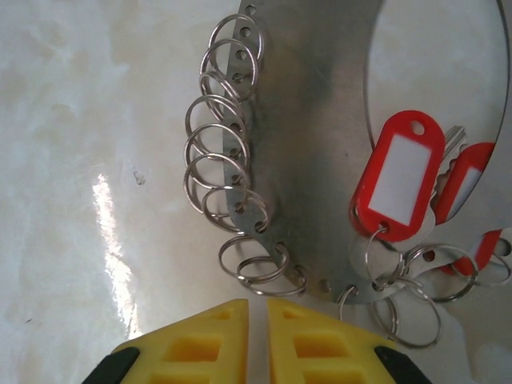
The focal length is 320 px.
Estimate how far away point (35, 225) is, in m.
0.115
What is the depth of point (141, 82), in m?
0.121
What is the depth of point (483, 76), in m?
0.117
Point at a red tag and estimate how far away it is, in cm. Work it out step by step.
Location: (392, 196)
Endpoints: (368, 164), (433, 187)
Size in the image = √((433 − 368)² + (187 − 164)²) = 69 px
Physical size ≈ 2.3 cm
Distance from the camera = focal length × physical size / size in the image = 320 × 2.3 / 69 = 10.7 cm
